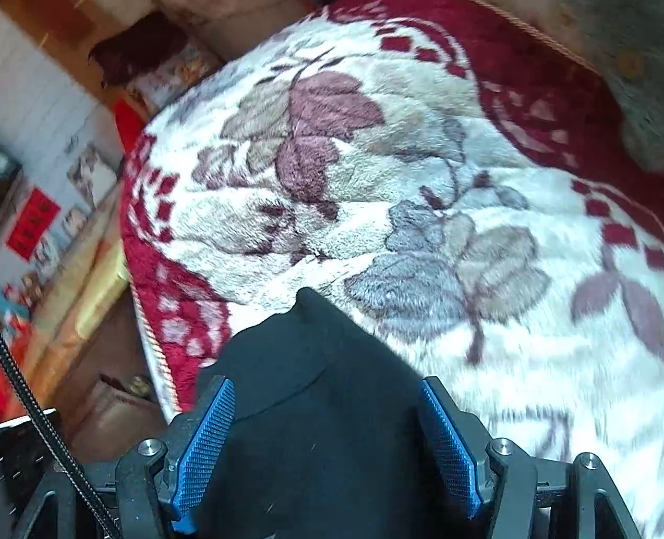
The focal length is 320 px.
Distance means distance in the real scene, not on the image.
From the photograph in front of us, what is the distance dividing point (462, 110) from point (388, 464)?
0.891ft

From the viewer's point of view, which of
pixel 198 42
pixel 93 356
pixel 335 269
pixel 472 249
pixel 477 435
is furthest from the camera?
pixel 198 42

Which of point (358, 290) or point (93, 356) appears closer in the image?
point (358, 290)

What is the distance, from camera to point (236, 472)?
0.121m

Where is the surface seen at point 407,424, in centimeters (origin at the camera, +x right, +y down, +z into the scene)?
(3.0, 6.1, 11.4)

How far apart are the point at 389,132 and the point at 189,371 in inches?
10.23

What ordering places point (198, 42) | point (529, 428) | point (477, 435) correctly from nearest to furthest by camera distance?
point (477, 435)
point (529, 428)
point (198, 42)

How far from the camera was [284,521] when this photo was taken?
0.338 feet

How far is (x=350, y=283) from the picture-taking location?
21.9 cm

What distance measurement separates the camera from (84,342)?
453mm

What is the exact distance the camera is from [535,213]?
0.192 meters

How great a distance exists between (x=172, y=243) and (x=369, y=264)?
0.576 feet

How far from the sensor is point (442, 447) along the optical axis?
82 mm

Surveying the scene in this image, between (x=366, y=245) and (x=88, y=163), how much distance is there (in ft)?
5.637

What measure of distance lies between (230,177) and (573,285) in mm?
266

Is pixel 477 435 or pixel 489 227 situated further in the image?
pixel 489 227

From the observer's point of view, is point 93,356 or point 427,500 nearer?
point 427,500

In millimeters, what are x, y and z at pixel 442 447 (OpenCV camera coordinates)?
(34, 53, 82)

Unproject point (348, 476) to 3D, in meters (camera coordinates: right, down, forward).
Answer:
(0.007, 0.082, 0.109)

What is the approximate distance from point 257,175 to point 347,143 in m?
0.078

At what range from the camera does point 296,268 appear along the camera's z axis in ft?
0.834

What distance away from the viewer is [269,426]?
13.0 cm

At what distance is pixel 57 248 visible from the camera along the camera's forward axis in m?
1.386
